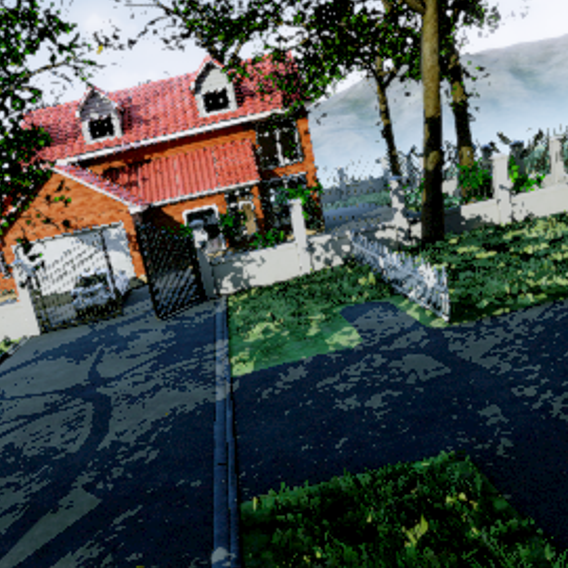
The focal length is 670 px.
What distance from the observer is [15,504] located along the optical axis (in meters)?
8.96

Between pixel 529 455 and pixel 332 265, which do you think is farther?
pixel 332 265

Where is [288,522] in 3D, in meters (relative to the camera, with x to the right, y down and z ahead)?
(0.03, 2.71, 7.34)

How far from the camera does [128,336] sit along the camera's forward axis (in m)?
19.1

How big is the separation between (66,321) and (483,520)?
65.1 feet

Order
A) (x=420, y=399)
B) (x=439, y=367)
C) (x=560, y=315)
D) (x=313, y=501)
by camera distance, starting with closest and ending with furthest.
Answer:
(x=313, y=501)
(x=420, y=399)
(x=439, y=367)
(x=560, y=315)

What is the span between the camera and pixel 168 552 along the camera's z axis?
280 inches

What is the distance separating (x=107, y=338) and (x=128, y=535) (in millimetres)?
12307

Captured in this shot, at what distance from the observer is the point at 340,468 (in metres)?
8.35

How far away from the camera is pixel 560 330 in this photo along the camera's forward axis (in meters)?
11.9

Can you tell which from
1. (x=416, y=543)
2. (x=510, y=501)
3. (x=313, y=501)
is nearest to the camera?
(x=416, y=543)

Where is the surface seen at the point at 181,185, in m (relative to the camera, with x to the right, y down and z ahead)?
(-5.23, -4.71, 33.61)

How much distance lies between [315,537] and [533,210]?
18980mm

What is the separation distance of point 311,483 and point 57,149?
30606 mm

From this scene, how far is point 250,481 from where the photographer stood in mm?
8561

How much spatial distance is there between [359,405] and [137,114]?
29.8 meters

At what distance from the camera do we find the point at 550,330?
1203cm

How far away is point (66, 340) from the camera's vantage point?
800 inches

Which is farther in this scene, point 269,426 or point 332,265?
point 332,265

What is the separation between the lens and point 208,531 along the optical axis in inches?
295

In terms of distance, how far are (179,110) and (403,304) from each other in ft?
76.8

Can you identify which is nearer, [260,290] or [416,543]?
[416,543]

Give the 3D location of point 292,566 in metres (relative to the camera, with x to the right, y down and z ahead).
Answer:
(0.08, 2.85, 6.49)
